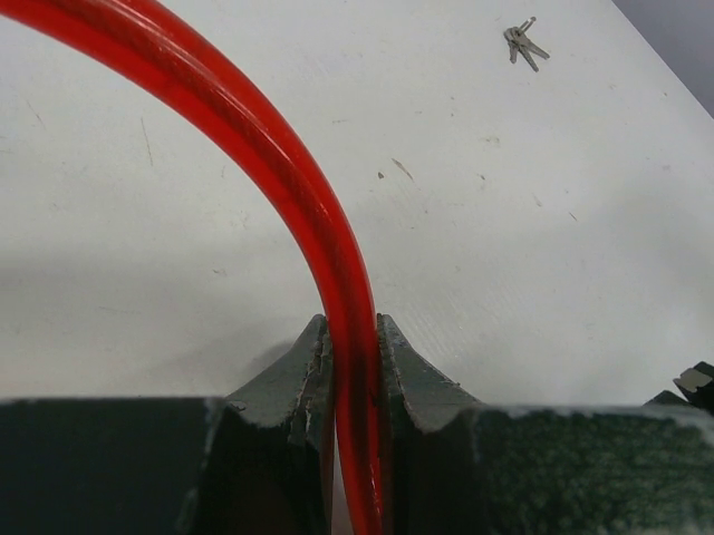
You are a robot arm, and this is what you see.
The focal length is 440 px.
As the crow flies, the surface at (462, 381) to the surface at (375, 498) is 7.8 cm.
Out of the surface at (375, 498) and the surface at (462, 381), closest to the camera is the surface at (375, 498).
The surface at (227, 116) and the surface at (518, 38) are 35.2 cm apart.
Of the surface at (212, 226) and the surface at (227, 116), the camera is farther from the surface at (212, 226).
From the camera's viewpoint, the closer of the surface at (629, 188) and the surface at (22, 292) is the surface at (22, 292).
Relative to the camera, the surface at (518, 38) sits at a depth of 36.0 cm.
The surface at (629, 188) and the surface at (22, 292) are 38.0 cm apart.
